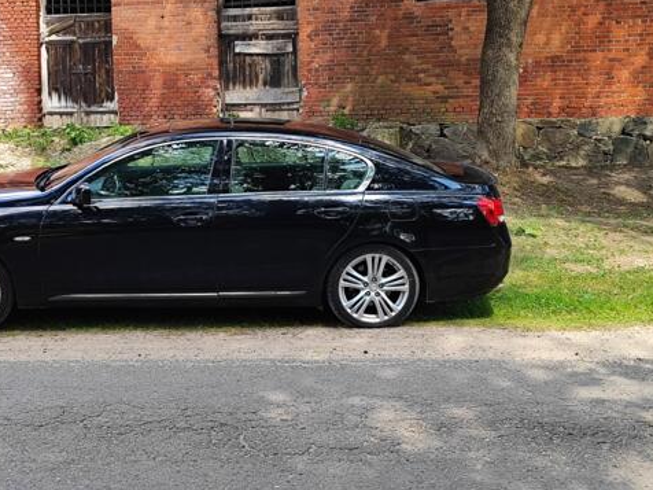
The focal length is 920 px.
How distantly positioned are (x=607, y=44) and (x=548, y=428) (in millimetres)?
12348

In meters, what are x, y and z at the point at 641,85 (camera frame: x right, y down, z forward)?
(5.33, -2.70, 15.95)

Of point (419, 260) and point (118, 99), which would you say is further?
point (118, 99)

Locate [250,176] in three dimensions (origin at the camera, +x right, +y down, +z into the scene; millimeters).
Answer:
(-579, -521, 6973)

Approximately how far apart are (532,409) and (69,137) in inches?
515

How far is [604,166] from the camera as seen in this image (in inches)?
621

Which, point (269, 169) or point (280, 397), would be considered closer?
point (280, 397)

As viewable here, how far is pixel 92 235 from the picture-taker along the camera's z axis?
6666 millimetres

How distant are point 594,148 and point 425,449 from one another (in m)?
12.5

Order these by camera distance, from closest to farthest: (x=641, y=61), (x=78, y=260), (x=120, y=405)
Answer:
(x=120, y=405), (x=78, y=260), (x=641, y=61)

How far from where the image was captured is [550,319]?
736 cm

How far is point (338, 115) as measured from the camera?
1651 centimetres

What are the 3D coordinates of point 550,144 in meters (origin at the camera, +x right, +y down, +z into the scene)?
(3.85, -1.72, 16.10)

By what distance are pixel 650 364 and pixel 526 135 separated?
34.4ft

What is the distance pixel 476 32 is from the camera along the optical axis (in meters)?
16.0

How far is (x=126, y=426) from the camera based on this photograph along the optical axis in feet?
15.6

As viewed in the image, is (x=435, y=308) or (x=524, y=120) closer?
(x=435, y=308)

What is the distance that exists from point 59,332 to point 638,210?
871 cm

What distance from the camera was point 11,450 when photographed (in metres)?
4.38

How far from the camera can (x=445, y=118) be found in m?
16.3

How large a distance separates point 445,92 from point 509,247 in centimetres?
943

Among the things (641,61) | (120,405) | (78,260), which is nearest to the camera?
(120,405)

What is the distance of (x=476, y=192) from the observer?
23.3ft
